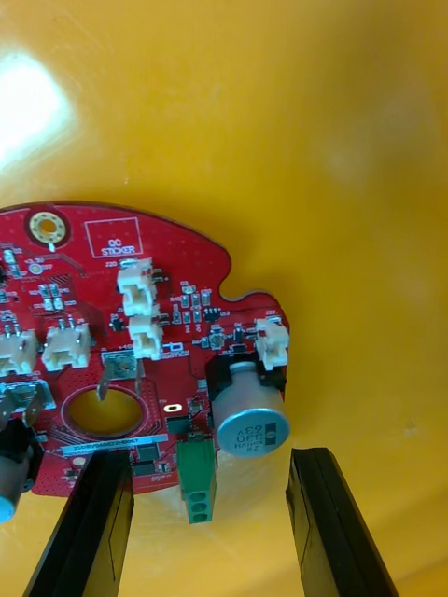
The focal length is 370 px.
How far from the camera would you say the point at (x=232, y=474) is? around 11.4 centimeters
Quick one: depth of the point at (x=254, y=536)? around 12.7 centimeters
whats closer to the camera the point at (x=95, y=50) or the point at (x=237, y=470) the point at (x=95, y=50)
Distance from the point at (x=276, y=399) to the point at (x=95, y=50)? around 7.8 centimeters
